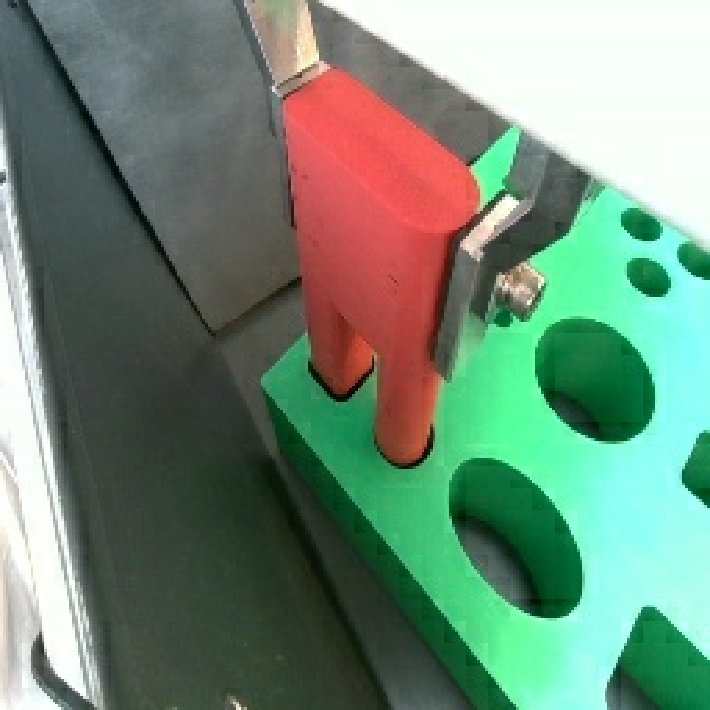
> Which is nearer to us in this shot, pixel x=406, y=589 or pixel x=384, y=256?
pixel x=384, y=256
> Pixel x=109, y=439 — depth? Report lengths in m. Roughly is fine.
0.10
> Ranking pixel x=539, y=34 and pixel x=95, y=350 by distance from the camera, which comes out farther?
pixel x=95, y=350
